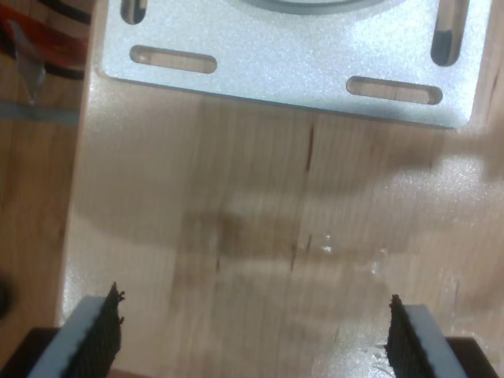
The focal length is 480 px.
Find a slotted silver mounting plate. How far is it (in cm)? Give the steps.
Location: (276, 57)
Edge pixels: (102, 64), (479, 64)
Size in the image = 479 - 102 = 377 px
True size ≈ 12.8 cm
Distance from the camera = focal length × true size / size in the image = 480 × 12.8 / 377 = 16.3 cm
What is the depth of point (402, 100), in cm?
16.4
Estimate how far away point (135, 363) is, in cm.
18.3
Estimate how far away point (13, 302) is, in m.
0.910
